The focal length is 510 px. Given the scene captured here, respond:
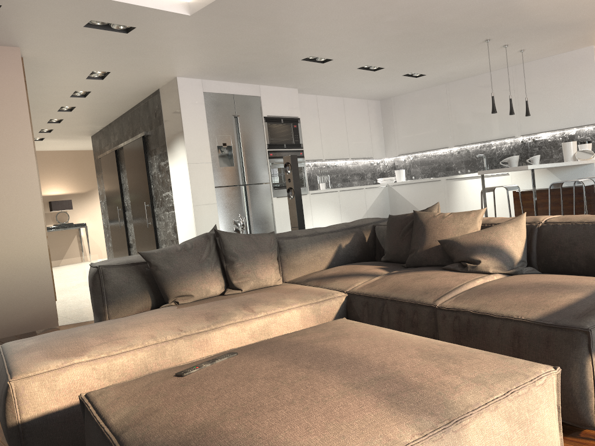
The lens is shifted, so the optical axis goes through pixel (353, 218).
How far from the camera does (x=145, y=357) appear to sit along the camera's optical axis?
2.13 metres

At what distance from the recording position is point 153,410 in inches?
53.4

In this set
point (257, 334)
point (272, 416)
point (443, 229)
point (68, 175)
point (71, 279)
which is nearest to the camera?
point (272, 416)

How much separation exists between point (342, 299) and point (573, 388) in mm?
1300

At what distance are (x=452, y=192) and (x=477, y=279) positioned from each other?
5.66 metres

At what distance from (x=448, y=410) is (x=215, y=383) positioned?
656 mm

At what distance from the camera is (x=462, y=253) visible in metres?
2.73

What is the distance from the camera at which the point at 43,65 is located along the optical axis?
510cm

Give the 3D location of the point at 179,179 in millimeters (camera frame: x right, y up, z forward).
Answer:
(-2178, 477, 6384)

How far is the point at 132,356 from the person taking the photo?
2.11m

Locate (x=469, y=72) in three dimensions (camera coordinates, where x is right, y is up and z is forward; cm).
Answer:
(172, 216, 759)

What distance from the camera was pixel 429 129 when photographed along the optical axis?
28.2 ft

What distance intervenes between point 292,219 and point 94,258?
30.4ft

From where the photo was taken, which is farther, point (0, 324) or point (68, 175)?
point (68, 175)

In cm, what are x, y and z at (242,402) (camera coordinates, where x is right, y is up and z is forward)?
(-28, -46, 129)

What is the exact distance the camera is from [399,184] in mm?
8697

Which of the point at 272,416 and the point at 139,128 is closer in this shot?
the point at 272,416

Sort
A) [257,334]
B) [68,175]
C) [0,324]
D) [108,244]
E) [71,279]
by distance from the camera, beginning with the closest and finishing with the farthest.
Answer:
[257,334]
[0,324]
[71,279]
[108,244]
[68,175]

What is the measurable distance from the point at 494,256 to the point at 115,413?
6.11 ft

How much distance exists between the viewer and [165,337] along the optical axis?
2.21m

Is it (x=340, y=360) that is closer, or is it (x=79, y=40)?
(x=340, y=360)

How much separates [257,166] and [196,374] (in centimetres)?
550

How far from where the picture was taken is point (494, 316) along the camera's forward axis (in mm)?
2017
